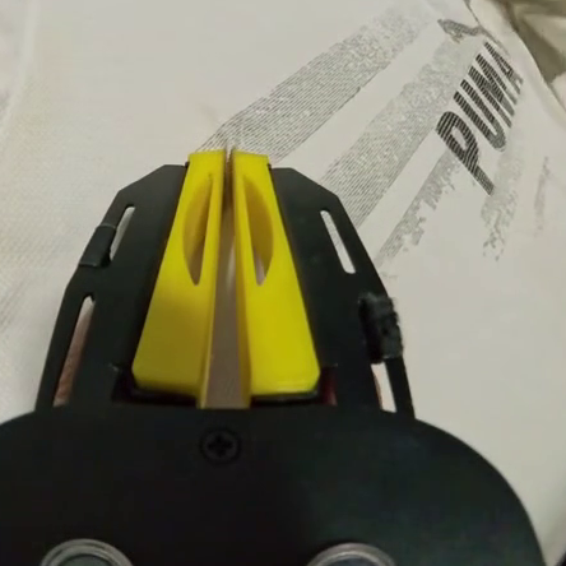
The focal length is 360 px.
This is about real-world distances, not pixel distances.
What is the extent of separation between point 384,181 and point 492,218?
11.9 centimetres

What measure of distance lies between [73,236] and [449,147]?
0.899 ft

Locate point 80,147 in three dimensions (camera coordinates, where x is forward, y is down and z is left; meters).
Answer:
(0.144, -0.061, 0.096)

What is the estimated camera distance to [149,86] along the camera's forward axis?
163 mm

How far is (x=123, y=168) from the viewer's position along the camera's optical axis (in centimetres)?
15.4

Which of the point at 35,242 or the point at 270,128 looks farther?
the point at 270,128

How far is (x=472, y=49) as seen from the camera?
1.036 feet

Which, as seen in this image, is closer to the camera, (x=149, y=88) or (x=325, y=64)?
(x=149, y=88)

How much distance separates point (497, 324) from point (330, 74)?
0.224m

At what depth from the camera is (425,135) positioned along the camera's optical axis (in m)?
0.252

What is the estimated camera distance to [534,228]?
11.87 inches

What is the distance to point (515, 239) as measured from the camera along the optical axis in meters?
0.284

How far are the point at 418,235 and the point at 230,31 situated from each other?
0.185 m

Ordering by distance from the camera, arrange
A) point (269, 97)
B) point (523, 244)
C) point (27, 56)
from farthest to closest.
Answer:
point (523, 244), point (269, 97), point (27, 56)

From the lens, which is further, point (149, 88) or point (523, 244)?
point (523, 244)

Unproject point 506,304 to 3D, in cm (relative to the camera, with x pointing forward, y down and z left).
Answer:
(26.5, 2.7, -17.7)

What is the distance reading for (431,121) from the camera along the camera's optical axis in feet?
0.849

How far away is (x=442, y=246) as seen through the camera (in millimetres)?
241

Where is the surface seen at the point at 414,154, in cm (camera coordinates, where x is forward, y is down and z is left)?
(24.3, -8.7, -9.9)

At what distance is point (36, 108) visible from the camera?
0.132m

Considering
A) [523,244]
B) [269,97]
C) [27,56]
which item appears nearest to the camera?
[27,56]

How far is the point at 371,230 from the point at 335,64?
12.3cm

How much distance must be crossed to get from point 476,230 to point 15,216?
0.979 ft
